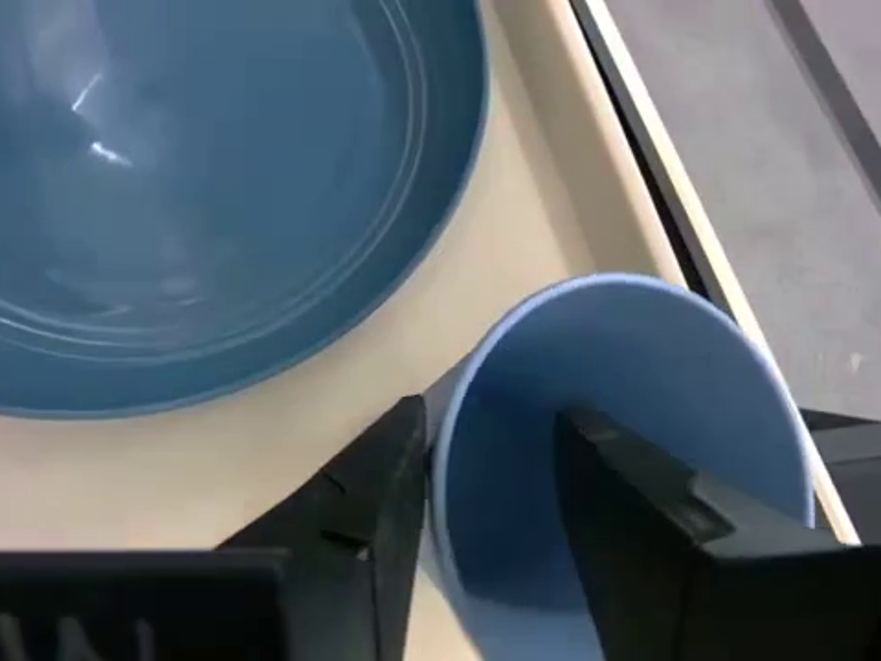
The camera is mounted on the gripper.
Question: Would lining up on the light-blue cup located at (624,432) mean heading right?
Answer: Yep.

